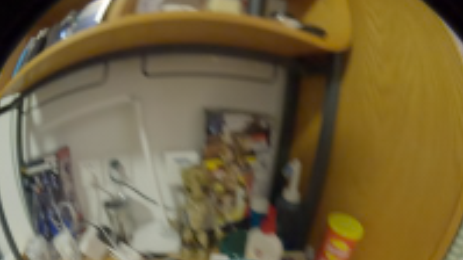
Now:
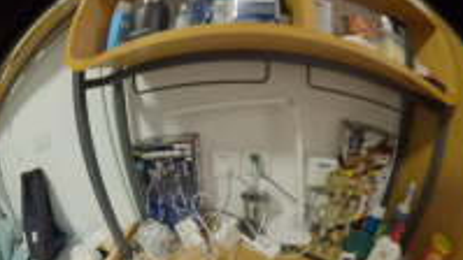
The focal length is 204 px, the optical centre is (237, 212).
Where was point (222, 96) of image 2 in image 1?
[85, 106]
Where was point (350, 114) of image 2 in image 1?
[212, 101]
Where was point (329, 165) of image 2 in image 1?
[187, 160]
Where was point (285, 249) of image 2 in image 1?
[148, 257]
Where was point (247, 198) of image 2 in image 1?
[110, 207]
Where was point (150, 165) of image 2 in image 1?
[31, 181]
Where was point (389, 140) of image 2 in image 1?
[262, 120]
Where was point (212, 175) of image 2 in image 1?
[82, 186]
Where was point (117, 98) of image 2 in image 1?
[16, 121]
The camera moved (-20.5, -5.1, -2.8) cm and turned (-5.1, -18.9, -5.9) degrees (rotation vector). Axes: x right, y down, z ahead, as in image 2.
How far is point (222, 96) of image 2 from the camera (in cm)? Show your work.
Match in image 1: (85, 106)
Lens distortion: too large to triangulate
Estimated depth ≈ 48.5 cm
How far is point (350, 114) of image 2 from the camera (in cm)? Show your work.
Match in image 1: (212, 101)
Lens distortion: too large to triangulate
Estimated depth ≈ 48.2 cm
